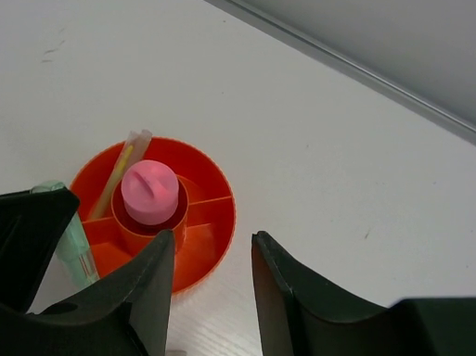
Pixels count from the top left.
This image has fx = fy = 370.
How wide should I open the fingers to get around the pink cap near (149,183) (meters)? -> About 0.04 m.
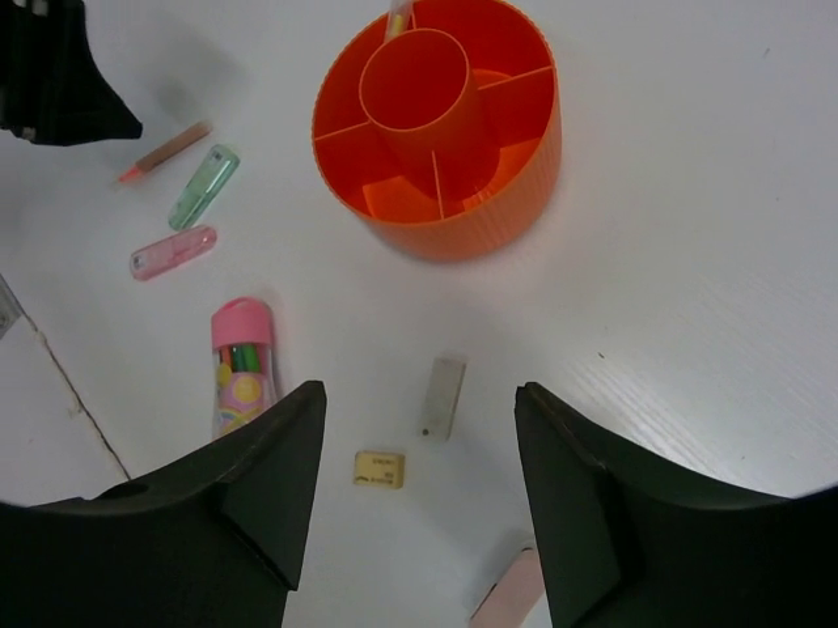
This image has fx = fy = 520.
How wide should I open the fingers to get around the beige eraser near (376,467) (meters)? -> About 0.02 m.
